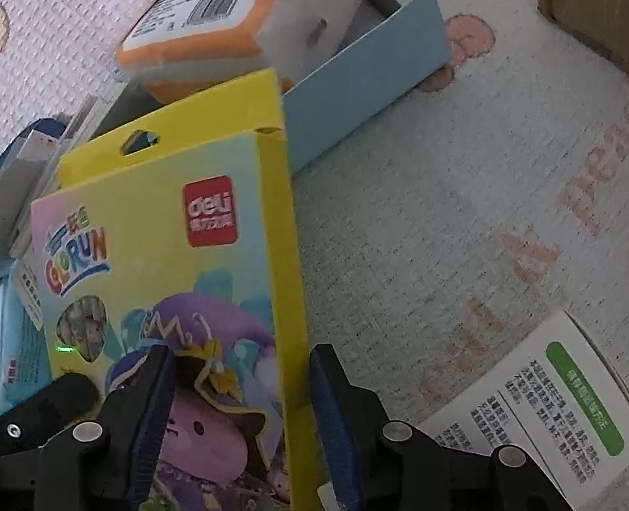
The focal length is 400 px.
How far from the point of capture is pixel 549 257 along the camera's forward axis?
0.480 feet

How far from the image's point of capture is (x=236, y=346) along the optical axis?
4.77 inches

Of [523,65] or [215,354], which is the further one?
[523,65]

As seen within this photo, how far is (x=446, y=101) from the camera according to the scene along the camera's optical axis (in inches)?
7.46

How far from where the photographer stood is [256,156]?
111 mm

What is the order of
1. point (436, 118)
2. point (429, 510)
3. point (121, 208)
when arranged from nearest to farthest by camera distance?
point (429, 510)
point (121, 208)
point (436, 118)

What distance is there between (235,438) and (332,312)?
74 mm

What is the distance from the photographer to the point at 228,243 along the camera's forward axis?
11.9 centimetres

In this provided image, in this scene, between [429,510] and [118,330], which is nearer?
[429,510]

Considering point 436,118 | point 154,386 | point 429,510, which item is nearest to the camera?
point 429,510

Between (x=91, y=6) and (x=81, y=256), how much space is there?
215 mm

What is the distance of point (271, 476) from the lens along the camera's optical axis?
0.392 feet

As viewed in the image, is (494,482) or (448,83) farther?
(448,83)

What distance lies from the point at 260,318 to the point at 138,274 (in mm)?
52

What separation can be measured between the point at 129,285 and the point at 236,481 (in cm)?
8.2

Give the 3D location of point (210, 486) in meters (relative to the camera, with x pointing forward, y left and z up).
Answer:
(0.129, 0.035, -0.086)

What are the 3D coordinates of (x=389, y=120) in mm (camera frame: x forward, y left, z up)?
(199, -40, 68)

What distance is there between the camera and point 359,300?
0.583 ft

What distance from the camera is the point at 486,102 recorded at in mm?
180

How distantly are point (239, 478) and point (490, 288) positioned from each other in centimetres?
11.9

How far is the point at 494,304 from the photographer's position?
15.1 cm

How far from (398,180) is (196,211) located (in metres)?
0.104

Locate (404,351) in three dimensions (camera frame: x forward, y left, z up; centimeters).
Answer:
(16.1, -3.8, -3.9)
